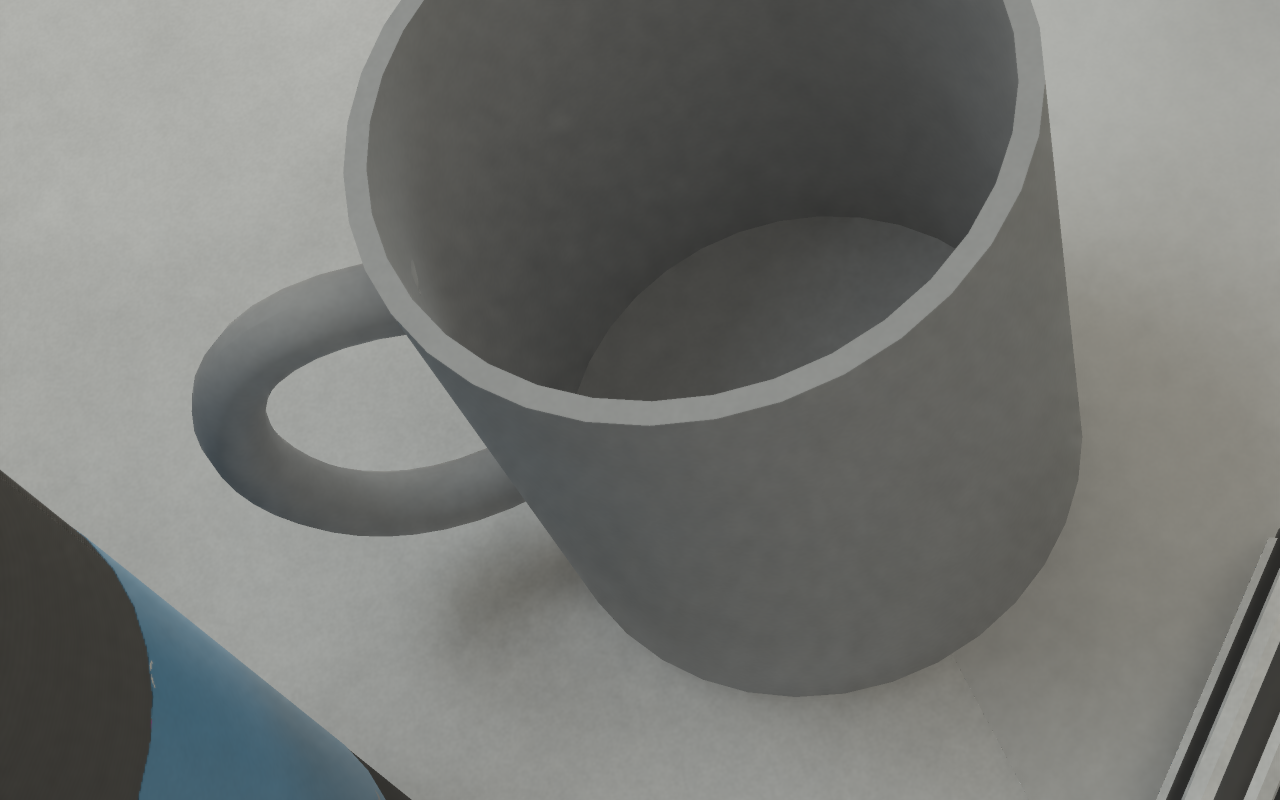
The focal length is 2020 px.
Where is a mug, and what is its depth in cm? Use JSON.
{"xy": [706, 274], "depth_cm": 33.8}
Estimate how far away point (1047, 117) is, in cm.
23.5
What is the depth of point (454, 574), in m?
0.329
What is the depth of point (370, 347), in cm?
35.2
